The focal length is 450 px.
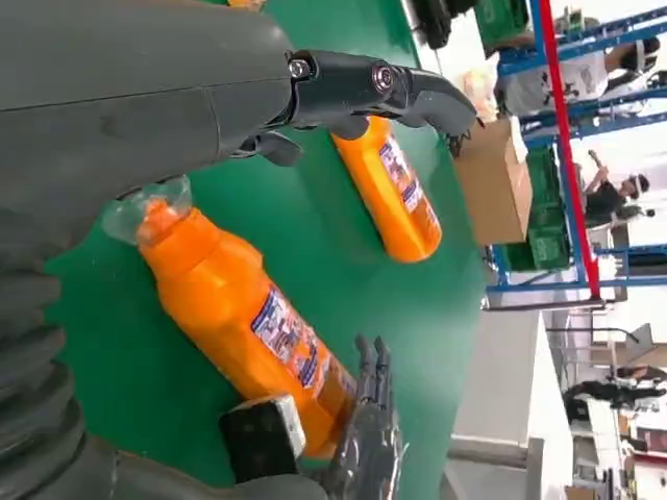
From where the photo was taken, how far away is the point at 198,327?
11.56 inches

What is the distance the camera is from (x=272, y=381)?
1.047ft

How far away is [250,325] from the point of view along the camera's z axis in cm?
30.2

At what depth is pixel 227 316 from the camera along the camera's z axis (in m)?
0.291

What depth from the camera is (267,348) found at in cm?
31.2

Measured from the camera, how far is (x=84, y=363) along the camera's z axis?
0.898ft

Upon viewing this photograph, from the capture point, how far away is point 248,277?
299 mm

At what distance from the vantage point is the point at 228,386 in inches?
14.36
